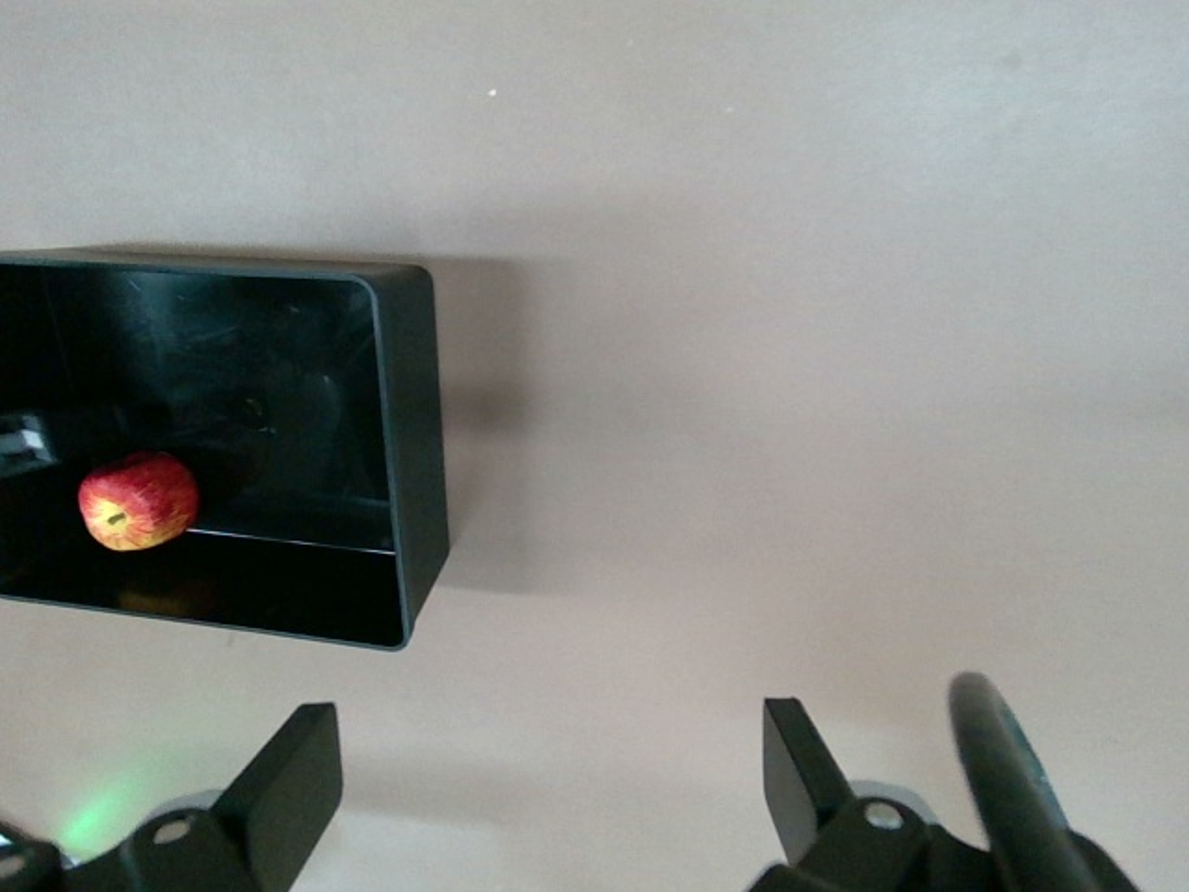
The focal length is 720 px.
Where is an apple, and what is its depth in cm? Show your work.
Location: (136, 504)
Edges: (123, 462), (157, 544)
Span in the image = √((157 - 123)² + (544 - 462)²) = 89 px
Physical span ≈ 6.3 cm
Depth = focal length · physical span / span in the image = 720 · 6.3 / 89 = 51.0 cm
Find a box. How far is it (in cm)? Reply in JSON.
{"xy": [402, 446], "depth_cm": 41.8}
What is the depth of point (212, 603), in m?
0.489
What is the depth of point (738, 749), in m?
0.573
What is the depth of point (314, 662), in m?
0.615
